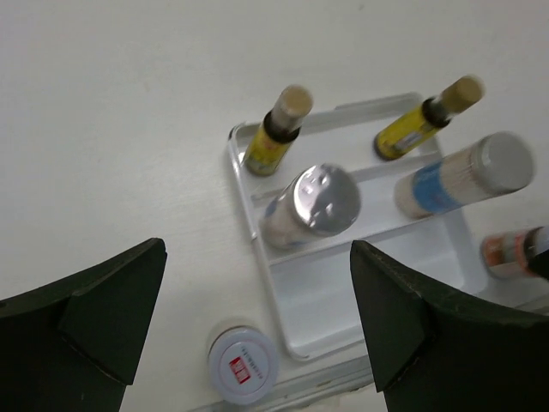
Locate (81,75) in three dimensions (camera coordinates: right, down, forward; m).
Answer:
(-0.229, -0.164, 0.410)

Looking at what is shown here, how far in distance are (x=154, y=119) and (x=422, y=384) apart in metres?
0.41

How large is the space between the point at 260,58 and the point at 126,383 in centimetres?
43.9

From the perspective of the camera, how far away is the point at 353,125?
45.9cm

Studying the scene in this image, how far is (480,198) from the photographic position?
338 mm

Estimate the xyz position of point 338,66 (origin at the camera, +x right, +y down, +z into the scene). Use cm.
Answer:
(10.1, -20.5, 48.1)

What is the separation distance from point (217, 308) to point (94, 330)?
304 millimetres

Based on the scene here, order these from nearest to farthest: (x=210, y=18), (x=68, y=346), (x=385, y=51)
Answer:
(x=68, y=346)
(x=210, y=18)
(x=385, y=51)

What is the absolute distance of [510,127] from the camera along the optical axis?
0.52 meters

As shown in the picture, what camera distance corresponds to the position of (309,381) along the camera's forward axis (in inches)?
15.31

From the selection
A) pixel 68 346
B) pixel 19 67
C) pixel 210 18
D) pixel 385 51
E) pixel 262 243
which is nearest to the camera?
pixel 68 346

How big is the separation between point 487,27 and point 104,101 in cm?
60.3

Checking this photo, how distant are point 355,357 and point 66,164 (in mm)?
409

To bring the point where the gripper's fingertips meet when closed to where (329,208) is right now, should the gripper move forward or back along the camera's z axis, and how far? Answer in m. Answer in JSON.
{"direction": "forward", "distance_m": 0.115}

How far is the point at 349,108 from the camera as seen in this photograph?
0.43 m

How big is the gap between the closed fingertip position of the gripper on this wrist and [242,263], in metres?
0.26

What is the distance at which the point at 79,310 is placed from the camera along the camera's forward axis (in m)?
0.08

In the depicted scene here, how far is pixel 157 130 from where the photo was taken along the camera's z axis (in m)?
0.41

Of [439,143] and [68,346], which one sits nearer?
[68,346]

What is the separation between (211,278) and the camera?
0.39 meters

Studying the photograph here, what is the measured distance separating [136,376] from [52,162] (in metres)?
0.26

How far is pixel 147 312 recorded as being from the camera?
0.427ft

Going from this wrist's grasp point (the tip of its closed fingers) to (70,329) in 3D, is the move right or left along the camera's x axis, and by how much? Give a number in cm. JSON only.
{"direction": "left", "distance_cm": 4.2}

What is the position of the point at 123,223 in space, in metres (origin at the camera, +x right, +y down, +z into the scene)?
(-0.166, 0.016, 0.384)

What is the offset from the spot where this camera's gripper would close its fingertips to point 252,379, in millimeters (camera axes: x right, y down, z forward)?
(-8, 129, 137)

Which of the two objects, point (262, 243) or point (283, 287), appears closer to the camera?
point (262, 243)
